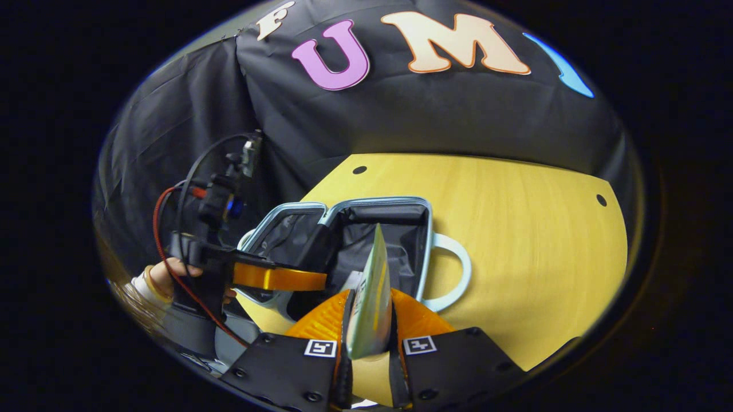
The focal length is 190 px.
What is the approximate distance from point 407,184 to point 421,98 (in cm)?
31.3

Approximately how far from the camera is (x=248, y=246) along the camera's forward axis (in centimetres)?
41.7

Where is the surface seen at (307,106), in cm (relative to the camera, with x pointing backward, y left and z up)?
(-60.4, 24.1, 49.3)

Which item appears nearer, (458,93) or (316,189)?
(458,93)

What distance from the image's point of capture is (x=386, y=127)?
582mm

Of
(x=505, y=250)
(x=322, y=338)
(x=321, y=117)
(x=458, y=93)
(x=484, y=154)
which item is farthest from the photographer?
(x=321, y=117)

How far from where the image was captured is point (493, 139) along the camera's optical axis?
0.43 meters

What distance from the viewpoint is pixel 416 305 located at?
4.10 inches

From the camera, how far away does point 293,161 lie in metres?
0.94

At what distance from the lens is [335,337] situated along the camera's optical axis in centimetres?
6.9

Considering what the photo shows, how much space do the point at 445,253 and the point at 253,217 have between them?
116.1 centimetres

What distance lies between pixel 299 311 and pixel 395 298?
9.88 inches

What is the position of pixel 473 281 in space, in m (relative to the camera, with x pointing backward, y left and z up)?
(-0.267, -0.193, -0.140)

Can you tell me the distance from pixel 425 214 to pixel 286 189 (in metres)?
0.93

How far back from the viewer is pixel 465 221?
371 millimetres

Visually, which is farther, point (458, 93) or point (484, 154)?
point (484, 154)

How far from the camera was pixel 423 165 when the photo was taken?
0.59m

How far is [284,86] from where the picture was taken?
1.739 feet

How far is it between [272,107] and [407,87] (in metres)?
0.62

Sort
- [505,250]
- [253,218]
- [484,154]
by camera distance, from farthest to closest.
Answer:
[253,218]
[484,154]
[505,250]

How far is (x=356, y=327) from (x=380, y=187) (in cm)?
53.0

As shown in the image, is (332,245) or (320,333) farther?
(332,245)

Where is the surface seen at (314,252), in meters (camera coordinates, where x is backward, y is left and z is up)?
(-0.354, 0.104, -0.091)
